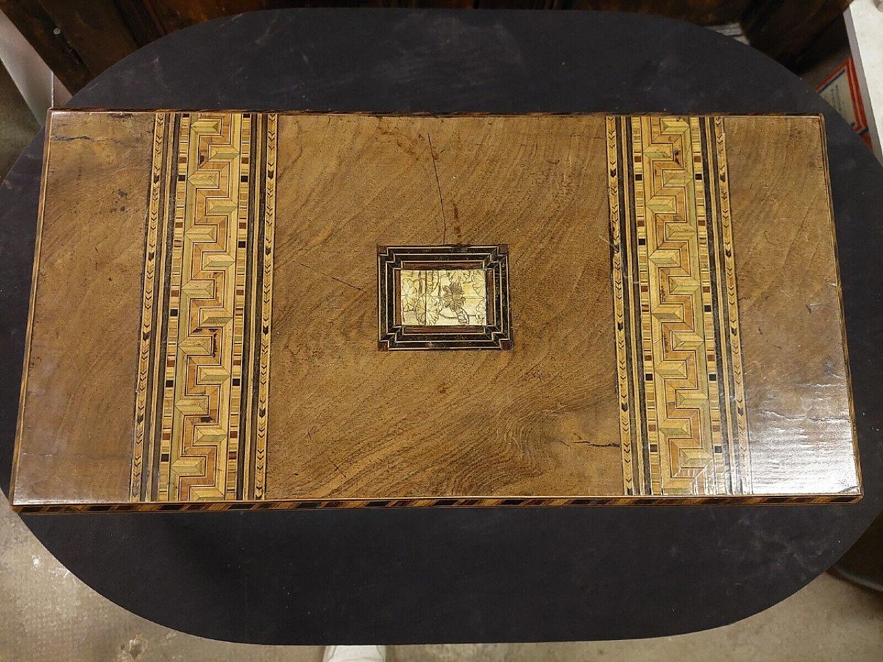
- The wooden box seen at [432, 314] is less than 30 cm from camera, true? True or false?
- false
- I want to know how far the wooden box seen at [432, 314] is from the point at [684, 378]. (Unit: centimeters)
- 12.6 cm
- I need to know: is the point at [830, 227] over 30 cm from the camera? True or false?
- true
